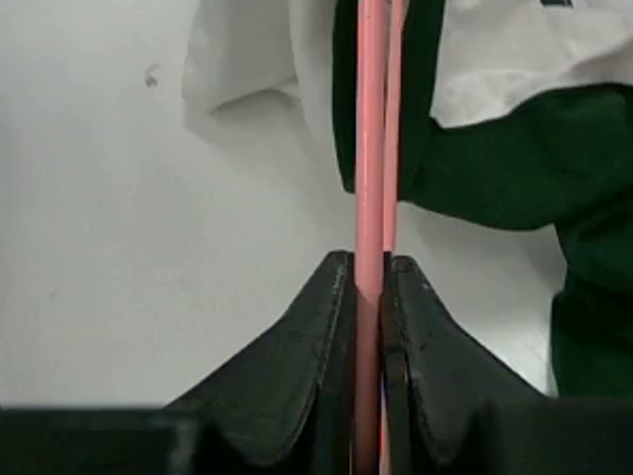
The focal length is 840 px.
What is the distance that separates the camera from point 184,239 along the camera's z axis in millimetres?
468

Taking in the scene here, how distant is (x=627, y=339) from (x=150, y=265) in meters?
0.248

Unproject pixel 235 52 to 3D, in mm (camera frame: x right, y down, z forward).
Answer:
(-45, -103, 464)

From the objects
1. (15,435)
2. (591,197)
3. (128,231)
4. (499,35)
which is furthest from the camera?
(128,231)

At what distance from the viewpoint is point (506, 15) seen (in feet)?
1.378

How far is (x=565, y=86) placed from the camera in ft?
1.305

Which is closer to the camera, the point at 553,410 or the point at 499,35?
the point at 553,410

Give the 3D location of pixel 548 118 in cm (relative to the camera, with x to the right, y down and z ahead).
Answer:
(10.9, -5.6, 38.4)

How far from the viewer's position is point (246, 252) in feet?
1.505

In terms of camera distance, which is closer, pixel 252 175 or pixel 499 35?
pixel 499 35

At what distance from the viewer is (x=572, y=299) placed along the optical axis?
40.3 cm

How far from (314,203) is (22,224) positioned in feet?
0.549

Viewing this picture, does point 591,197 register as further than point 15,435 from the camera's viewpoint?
Yes

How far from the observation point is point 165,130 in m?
0.502

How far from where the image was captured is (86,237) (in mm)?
478

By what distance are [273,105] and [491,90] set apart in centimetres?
14.4

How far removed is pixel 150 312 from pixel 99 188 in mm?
87

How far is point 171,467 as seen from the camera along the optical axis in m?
0.041

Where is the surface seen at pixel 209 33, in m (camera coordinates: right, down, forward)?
(-0.058, -0.112, 0.455)

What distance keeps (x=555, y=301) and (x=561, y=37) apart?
13.2 centimetres

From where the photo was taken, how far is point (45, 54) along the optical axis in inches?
21.38

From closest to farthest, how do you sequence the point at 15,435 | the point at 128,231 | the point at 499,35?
the point at 15,435, the point at 499,35, the point at 128,231

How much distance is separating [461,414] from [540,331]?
0.351 meters
